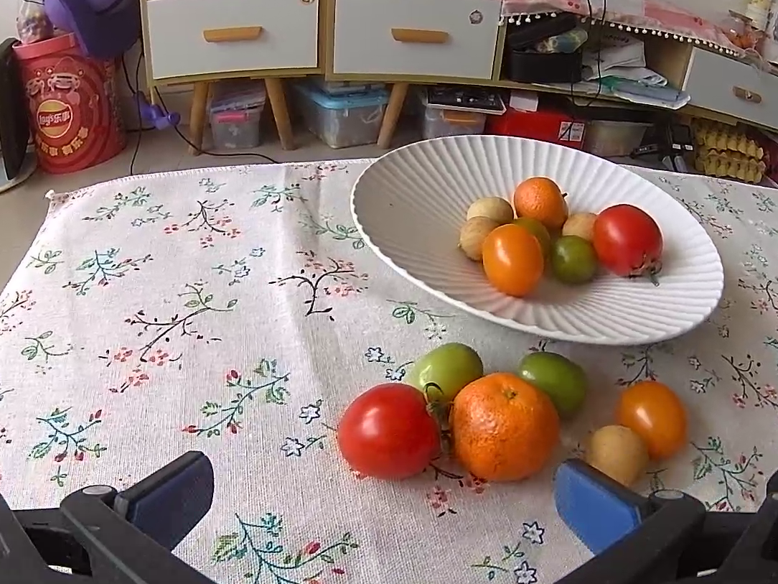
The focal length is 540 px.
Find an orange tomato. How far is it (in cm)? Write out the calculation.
Position in the image: (514, 258)
Opposite edges: (481, 260), (545, 260)
Size in pixels = 545 - 481 = 64 px
Physical size ≈ 3.1 cm
Depth = focal length × physical size / size in pixels = 540 × 3.1 / 64 = 26.2 cm
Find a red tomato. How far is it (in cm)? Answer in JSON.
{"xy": [627, 238], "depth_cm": 25.2}
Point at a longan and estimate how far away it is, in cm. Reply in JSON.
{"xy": [616, 455], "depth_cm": 18.3}
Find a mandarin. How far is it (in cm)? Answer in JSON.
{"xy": [504, 427], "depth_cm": 17.9}
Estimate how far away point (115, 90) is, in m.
1.06
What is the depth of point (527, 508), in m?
0.19
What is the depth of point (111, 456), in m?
0.19
